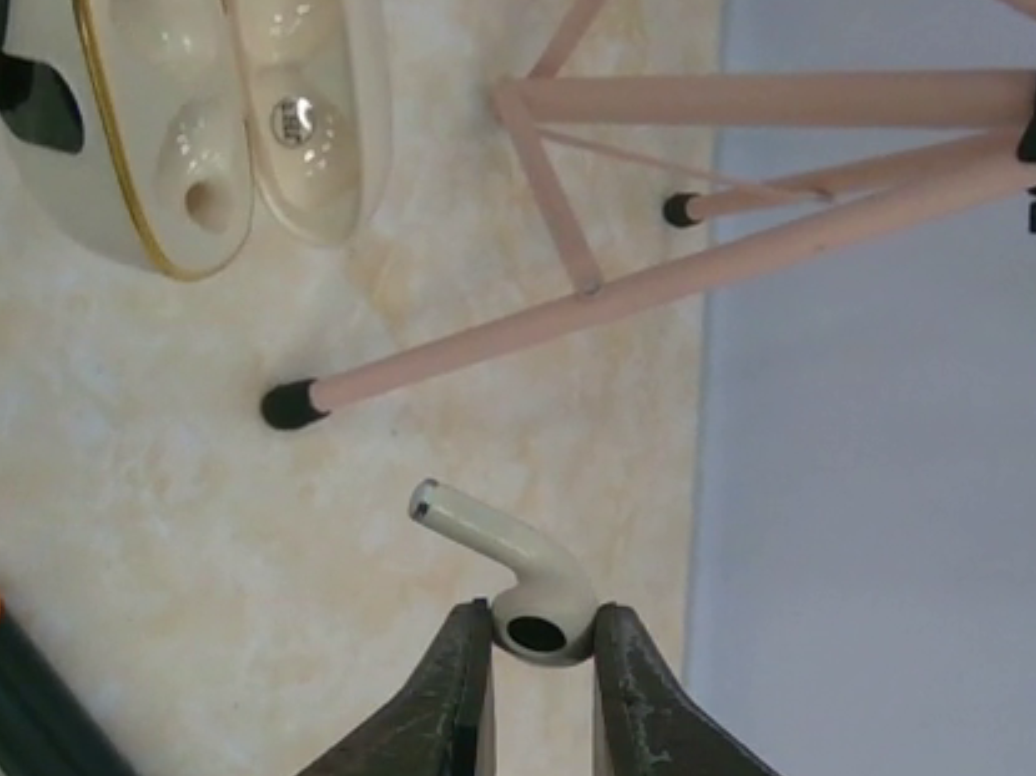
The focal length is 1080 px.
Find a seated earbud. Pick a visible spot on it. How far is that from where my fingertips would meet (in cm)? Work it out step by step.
Where the fingertips would meet: pixel (551, 620), depth ≈ 14.9 cm
Seated earbud: pixel (545, 607), depth ≈ 13.7 cm
Forward = object depth − fingertip depth = 13.7 − 14.9 = -1.2 cm
Right of the fingertips ≈ 0.0 cm
Down from the fingertips ≈ -0.3 cm
Straight-line distance = √(forward² + right² + down²) = √((-1.2)² + 0.0² + (-0.3)²) = 1.2 cm
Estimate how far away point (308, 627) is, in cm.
49.5
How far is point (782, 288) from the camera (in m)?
0.674
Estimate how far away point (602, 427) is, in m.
0.625
